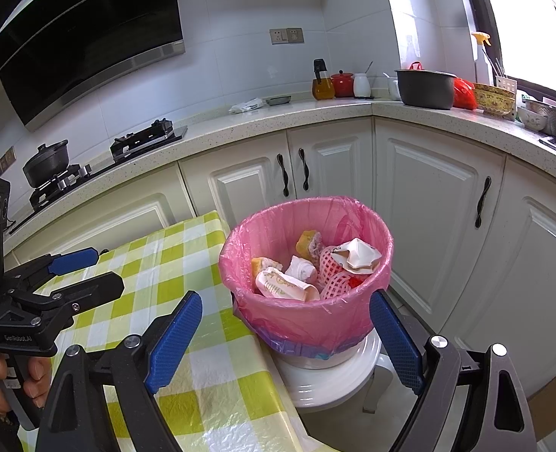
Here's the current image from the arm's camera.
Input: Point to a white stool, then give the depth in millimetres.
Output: [334, 380], 329 mm
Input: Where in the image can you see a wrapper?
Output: [280, 285]
